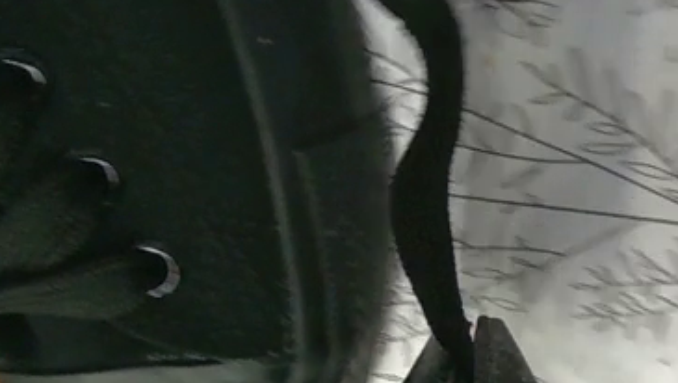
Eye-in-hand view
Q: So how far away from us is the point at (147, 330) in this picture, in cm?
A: I'd estimate 14.7 cm.
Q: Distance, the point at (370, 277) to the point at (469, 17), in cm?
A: Just about 5.0 cm.
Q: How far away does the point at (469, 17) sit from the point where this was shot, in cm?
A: The point at (469, 17) sits about 13.0 cm away.
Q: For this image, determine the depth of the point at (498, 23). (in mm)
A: 128 mm from the camera.
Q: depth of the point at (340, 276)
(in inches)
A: It's roughly 5.6 in from the lens.
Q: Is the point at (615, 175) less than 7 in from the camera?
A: Yep
